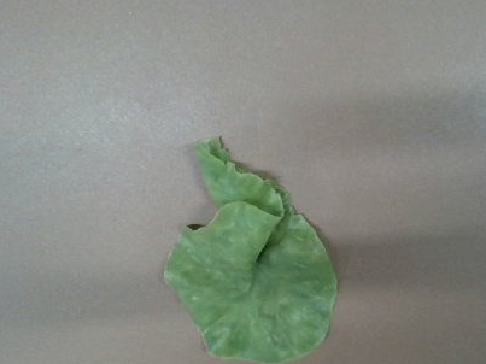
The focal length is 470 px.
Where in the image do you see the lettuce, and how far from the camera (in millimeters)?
(254,275), 300 millimeters

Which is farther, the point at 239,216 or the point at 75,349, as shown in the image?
the point at 75,349

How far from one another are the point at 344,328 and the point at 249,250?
87mm

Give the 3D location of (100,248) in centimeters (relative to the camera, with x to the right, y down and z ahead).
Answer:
(-9.2, 4.4, 31.1)

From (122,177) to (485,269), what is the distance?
0.793ft

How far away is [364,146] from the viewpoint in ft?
0.943

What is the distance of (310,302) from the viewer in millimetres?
300

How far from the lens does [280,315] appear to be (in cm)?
30.4

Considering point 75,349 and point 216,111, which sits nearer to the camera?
point 216,111

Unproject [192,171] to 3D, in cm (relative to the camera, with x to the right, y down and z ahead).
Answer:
(-3.1, -0.6, 30.0)

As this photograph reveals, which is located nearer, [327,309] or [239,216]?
[239,216]

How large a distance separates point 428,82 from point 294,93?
81mm

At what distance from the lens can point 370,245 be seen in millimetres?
294

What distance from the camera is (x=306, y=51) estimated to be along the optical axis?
0.284m

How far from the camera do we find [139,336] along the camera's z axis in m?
0.316

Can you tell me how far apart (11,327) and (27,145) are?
12.5 cm

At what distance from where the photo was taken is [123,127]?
0.300m

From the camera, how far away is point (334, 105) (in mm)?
286
